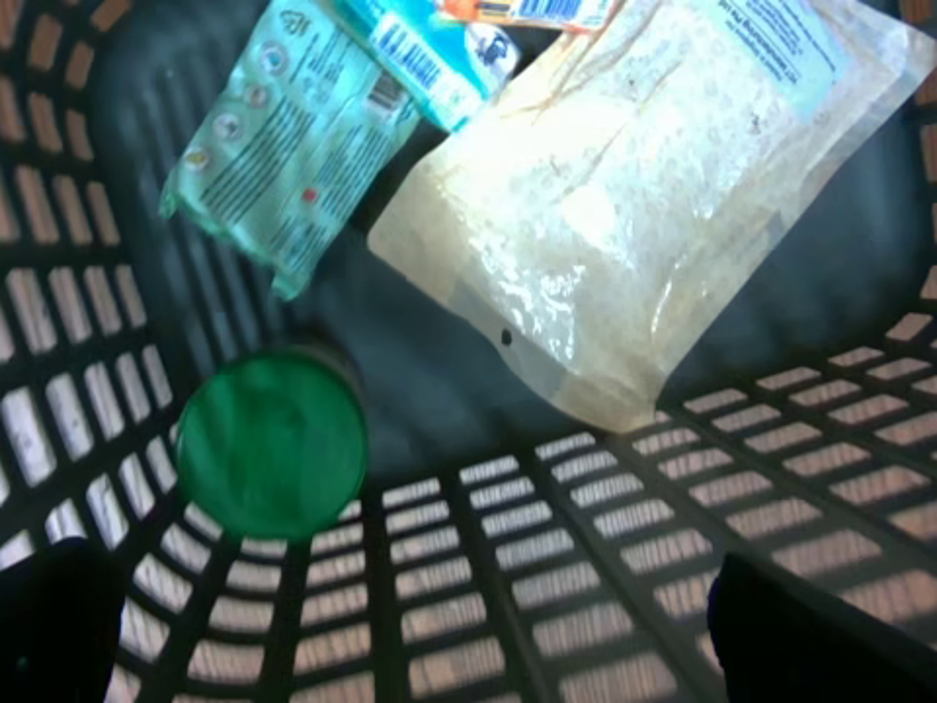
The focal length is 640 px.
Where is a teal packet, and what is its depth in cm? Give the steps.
Position in the image: (313, 118)
Edge pixels: (221, 96), (363, 193)
Span in pixels = √((363 − 221)² + (193 − 96)²) = 172 px
True span ≈ 7.0 cm
Distance from the camera = focal length × true span / span in pixels = 640 × 7.0 / 172 = 26.0 cm
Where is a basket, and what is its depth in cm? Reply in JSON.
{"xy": [12, 315], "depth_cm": 18.6}
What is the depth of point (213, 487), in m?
0.217
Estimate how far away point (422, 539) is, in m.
0.242
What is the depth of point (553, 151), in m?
0.266
